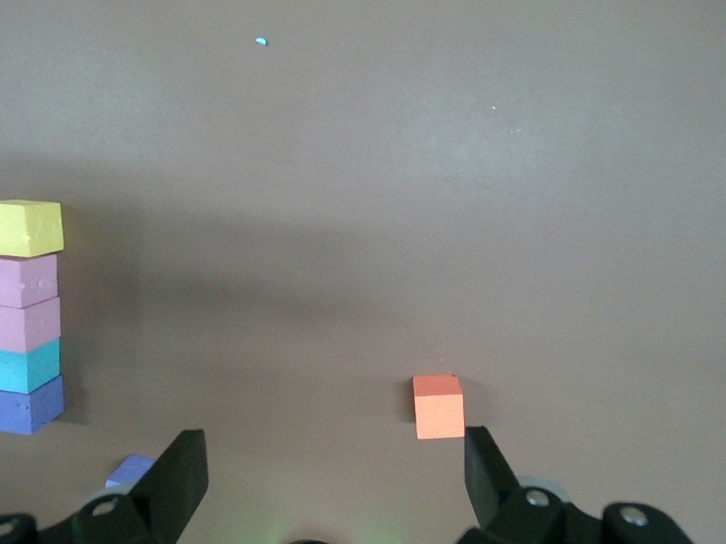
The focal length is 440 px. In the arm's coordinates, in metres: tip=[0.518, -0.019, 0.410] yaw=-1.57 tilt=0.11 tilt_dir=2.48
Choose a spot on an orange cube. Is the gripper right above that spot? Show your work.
Orange cube: pixel (437, 393)
Going straight down, the gripper lands at: (376, 255)
Error right in the image ~ 0.078 m
Error up in the image ~ -0.170 m
Image right, in the arm's axes = (cos(yaw), sin(yaw)) = (cos(-1.57), sin(-1.57)) = (0.001, -1.000)
Image up, in the arm's axes = (-sin(yaw), cos(yaw)) = (1.000, 0.001)
Move = error right * image right + error up * image up = 0.078 * (0.001, -1.000) + (-0.170) * (1.000, 0.001) = (-0.170, -0.078) m
Target = tip + move = (0.518, -0.019) + (-0.170, -0.078) = (0.348, -0.097) m
Length of the move = sqrt((-0.170)**2 + (-0.078)**2) = 0.187 m
Lined up (within 0.02 m)? 0.187 >= 0.02, so no
